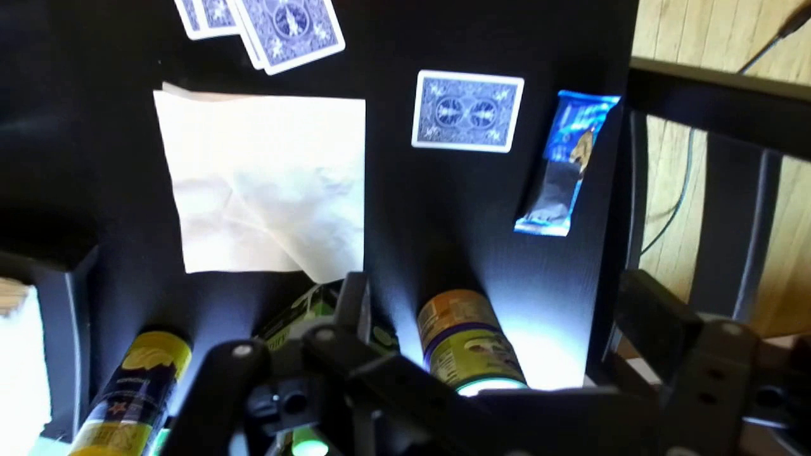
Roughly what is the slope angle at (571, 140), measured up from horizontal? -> 6 degrees.
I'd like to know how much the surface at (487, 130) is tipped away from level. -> 0 degrees.
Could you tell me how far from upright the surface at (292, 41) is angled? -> 82 degrees.
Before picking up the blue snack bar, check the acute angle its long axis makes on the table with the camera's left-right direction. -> 81 degrees.
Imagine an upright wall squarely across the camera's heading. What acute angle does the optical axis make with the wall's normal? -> 61 degrees.
